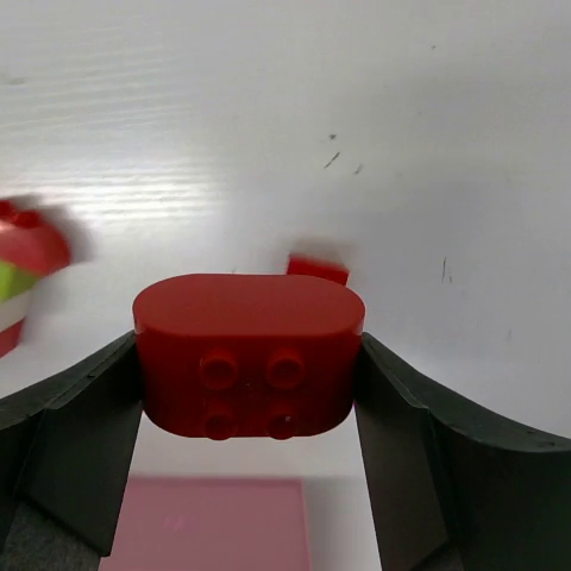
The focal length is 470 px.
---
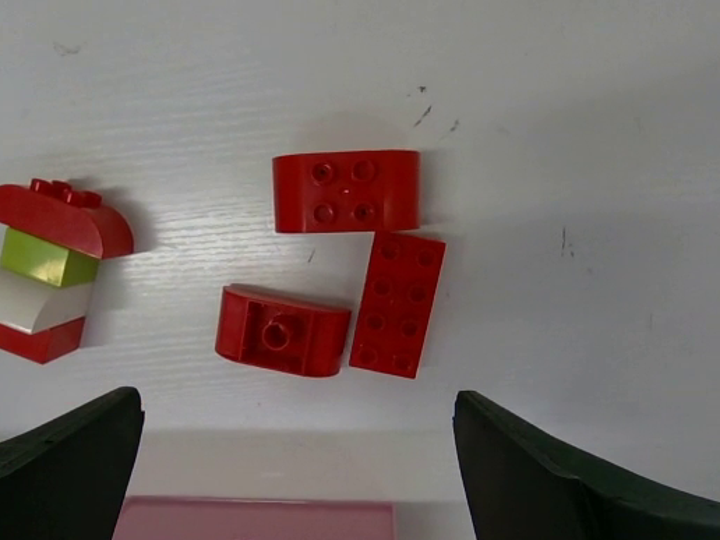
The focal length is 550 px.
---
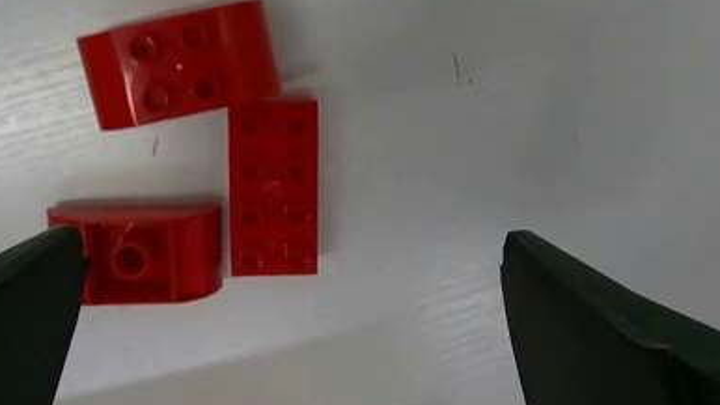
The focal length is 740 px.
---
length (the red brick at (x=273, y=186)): 6.3 centimetres.
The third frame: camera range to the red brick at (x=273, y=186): 25.6 centimetres.
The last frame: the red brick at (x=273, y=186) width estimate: 3.1 centimetres.
